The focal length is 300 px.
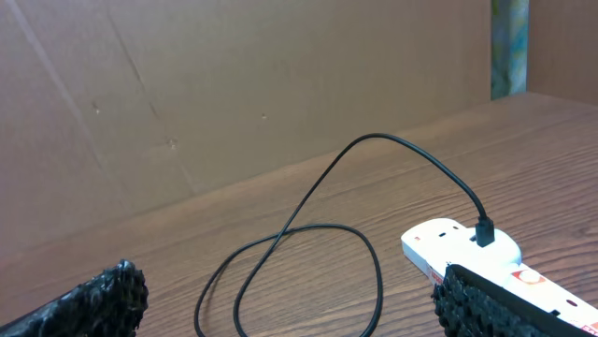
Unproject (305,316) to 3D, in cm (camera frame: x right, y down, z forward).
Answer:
(0.9, 14.8, 30.0)

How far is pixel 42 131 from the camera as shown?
0.56 metres

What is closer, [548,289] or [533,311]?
[533,311]

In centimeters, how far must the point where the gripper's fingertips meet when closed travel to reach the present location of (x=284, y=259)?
29.8

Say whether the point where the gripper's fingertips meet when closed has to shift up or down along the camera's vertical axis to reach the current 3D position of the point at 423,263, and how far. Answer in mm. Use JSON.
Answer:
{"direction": "down", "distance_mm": 59}

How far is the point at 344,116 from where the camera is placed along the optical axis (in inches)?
24.06

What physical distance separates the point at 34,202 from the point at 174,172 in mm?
290

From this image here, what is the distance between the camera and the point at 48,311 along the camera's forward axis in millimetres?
63

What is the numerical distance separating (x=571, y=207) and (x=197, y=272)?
1.471 ft

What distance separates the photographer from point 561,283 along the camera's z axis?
0.834 ft

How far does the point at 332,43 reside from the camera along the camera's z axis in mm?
557

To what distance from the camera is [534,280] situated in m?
0.24

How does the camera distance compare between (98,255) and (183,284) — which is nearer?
(183,284)

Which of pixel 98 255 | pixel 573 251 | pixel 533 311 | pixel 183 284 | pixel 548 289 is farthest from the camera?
pixel 98 255

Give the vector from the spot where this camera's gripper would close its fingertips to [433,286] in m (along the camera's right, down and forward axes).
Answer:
(0.130, 0.079, 0.193)

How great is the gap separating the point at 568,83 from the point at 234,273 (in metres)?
0.64

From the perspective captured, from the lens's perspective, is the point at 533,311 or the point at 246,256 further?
the point at 246,256

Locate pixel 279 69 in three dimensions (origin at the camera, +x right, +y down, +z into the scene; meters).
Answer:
(-0.031, -0.182, 0.566)

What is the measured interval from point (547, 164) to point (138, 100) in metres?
0.66

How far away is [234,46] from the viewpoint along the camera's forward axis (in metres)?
0.54

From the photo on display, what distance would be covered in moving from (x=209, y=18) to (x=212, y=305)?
457 mm

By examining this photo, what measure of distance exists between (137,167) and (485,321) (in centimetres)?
64.7

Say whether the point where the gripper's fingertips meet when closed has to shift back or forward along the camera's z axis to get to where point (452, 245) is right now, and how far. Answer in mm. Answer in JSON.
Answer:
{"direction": "forward", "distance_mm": 195}

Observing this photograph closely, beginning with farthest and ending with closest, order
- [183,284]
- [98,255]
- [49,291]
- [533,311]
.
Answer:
[98,255] → [49,291] → [183,284] → [533,311]

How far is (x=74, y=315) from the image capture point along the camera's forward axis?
6.5 cm

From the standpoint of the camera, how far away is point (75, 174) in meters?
0.60

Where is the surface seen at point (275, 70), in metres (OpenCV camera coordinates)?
(-0.040, -0.180, 0.566)
